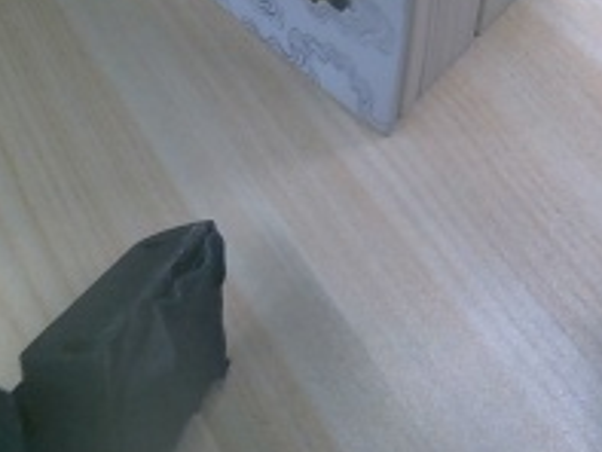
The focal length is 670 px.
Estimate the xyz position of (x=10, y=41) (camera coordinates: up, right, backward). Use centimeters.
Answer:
(3.9, -6.0, -15.0)

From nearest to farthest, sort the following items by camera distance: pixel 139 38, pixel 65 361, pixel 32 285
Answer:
pixel 65 361 → pixel 32 285 → pixel 139 38

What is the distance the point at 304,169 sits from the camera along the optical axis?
124mm

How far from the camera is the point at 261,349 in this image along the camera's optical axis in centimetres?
10.9

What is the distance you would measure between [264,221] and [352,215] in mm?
16

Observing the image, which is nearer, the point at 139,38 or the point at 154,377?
the point at 154,377

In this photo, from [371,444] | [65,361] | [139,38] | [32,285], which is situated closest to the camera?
[65,361]

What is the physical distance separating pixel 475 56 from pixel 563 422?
0.243 ft

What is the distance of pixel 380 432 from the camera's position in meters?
0.10

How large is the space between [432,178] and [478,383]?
1.50 inches

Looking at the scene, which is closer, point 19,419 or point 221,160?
point 19,419

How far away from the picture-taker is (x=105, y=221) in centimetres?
12.5

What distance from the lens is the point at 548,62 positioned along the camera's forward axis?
0.13 metres

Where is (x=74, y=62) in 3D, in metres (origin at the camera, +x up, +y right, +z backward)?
(0.034, -0.046, -0.144)

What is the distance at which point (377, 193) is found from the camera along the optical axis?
120 mm

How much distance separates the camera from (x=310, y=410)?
0.10 m

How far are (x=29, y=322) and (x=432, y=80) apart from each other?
0.08 meters

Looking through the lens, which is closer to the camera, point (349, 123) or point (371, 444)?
point (371, 444)

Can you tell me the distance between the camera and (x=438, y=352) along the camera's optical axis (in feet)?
0.34

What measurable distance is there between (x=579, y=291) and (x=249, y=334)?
0.06 metres

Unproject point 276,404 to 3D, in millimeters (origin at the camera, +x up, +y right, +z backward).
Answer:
(-28, -3, -104)

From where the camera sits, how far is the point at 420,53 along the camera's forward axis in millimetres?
115
